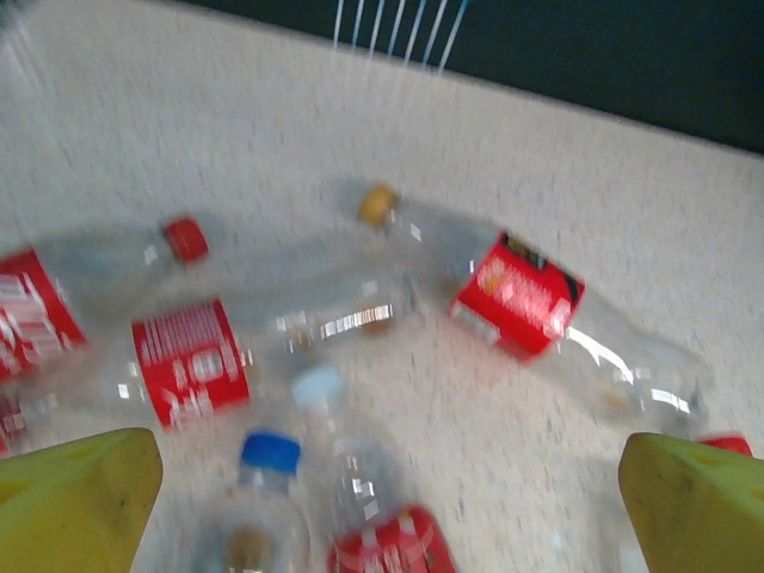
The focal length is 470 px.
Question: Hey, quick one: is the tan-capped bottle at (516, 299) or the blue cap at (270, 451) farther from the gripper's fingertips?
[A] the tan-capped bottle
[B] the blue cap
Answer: A

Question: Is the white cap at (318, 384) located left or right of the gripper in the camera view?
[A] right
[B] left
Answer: B

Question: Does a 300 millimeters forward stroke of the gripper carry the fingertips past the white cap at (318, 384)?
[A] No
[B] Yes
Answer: B

